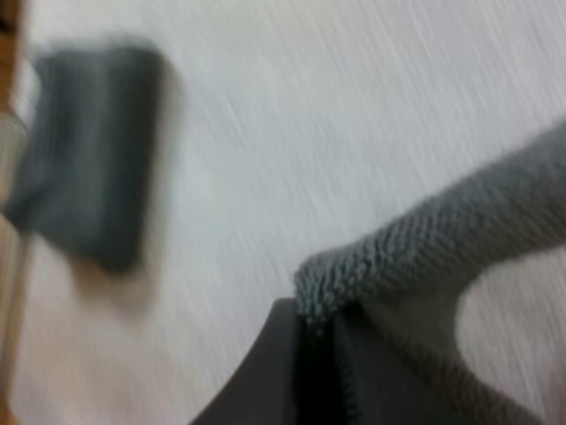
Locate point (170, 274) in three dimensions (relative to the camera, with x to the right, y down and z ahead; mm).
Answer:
(-78, 35, 352)

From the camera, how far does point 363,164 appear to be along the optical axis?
10.14 inches

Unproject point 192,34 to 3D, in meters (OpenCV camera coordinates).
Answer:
(-0.061, -0.118, 0.341)

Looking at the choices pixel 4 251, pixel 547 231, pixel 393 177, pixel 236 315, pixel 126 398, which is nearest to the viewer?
pixel 547 231

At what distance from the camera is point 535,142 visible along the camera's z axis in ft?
0.68

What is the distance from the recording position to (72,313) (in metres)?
0.43

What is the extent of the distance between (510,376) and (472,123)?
102mm

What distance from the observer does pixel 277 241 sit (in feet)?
0.96

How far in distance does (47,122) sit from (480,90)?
0.32 metres

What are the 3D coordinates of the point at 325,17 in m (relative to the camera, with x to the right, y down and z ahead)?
(0.018, -0.102, 0.272)

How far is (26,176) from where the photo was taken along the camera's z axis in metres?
0.41

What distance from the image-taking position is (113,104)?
13.99 inches

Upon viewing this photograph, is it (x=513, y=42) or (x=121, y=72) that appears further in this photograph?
(x=121, y=72)

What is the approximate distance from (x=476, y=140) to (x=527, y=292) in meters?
0.06

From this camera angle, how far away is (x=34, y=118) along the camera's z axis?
416mm

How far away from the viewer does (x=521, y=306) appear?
209mm

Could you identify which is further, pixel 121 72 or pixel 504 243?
pixel 121 72

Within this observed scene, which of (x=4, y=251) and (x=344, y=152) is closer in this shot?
(x=344, y=152)

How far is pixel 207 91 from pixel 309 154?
0.301 ft

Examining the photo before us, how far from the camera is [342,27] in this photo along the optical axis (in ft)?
0.87

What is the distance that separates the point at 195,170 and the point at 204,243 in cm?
4.7

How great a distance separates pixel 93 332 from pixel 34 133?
0.16m

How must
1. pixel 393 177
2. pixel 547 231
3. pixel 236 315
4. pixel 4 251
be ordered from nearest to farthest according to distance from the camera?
pixel 547 231
pixel 393 177
pixel 236 315
pixel 4 251
